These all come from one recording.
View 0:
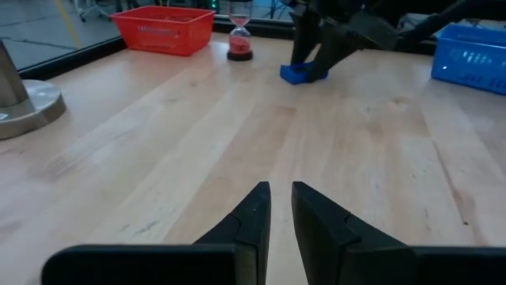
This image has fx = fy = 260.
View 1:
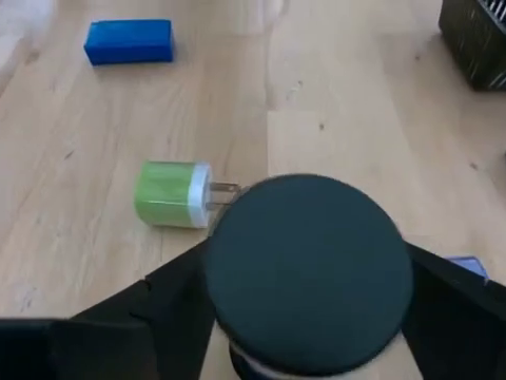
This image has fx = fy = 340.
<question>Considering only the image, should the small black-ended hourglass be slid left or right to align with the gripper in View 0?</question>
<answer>right</answer>
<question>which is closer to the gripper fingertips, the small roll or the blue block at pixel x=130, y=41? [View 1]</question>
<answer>the small roll</answer>
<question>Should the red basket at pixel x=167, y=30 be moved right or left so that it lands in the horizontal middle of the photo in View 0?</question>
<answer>right</answer>
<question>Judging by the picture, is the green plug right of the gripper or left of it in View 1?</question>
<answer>left</answer>
